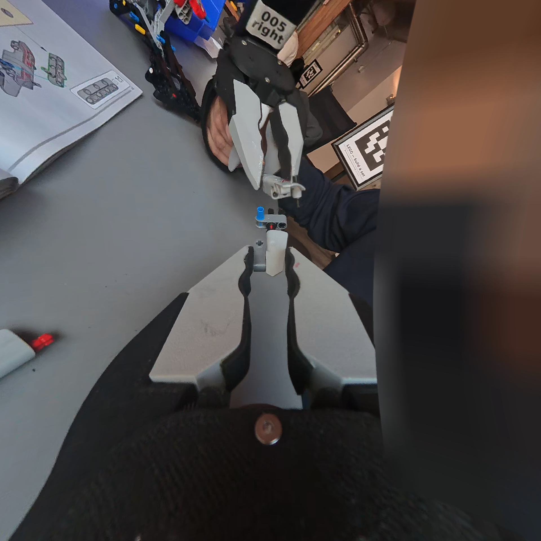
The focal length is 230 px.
The estimated depth of the spot at pixel <88, 177> from the camera is 15.1cm.
The estimated depth of the spot at pixel <0, 145> from the camera is 11.3cm.
The estimated depth of the spot at pixel <249, 214> from the camera is 30.5cm.
The estimated depth of the spot at pixel <74, 361> from the camera is 10.3cm.
The estimated depth of the spot at pixel <8, 387> from the camera is 8.5cm.
The estimated depth of the spot at pixel <308, 337> from the camera is 7.6cm.
